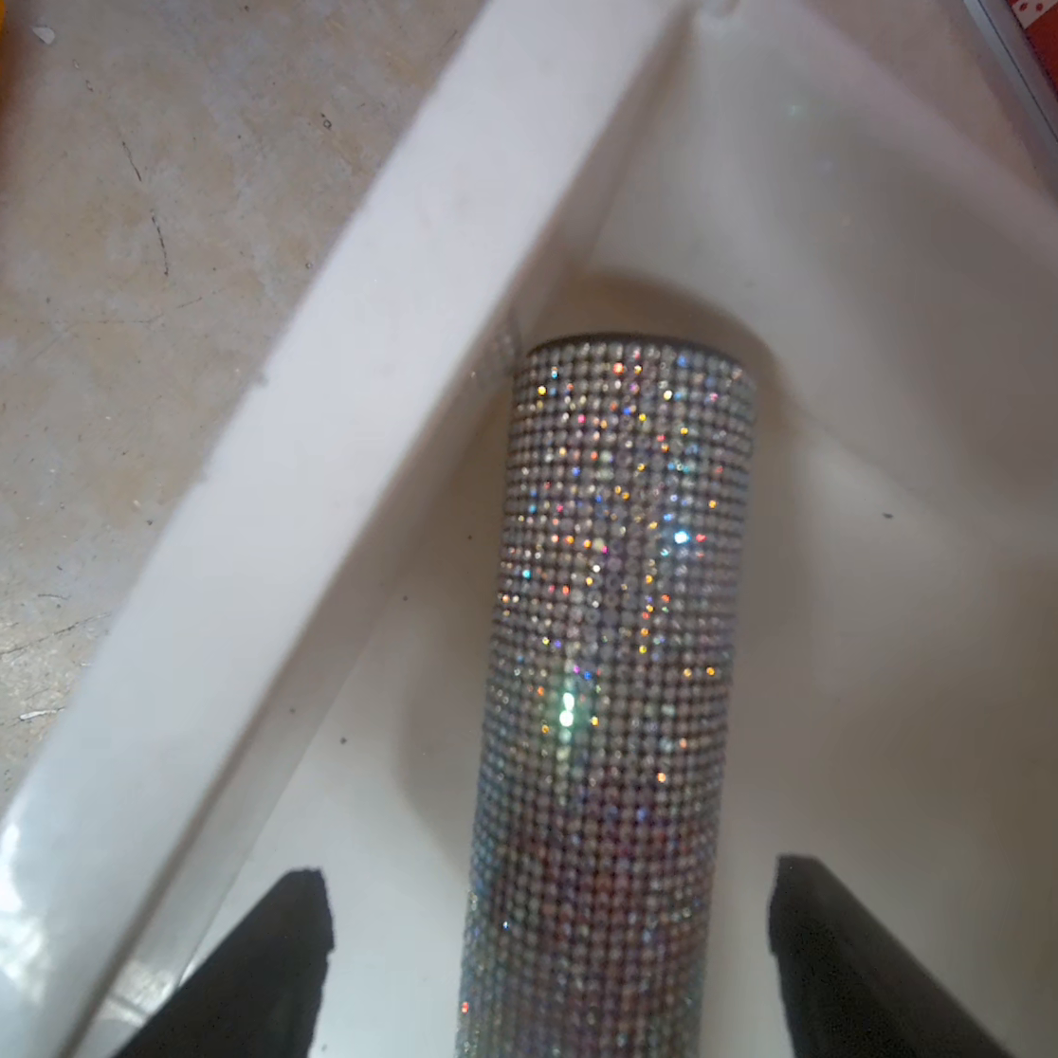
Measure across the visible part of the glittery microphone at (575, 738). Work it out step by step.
True size ≈ 3.9 cm
Edges: (483, 730), (725, 752)
Size in the image = √((725 − 483)² + (752 − 730)²) = 243 px
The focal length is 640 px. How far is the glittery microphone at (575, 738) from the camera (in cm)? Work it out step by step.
Depth = focal length × true size / size in the image = 640 × 3.9 / 243 = 10.3 cm
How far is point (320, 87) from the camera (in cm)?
26.1
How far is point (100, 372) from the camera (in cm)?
25.1
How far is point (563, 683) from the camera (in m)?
0.096
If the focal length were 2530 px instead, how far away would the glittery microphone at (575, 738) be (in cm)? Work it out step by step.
Depth = focal length × true size / size in the image = 2530 × 3.9 / 243 = 40.6 cm
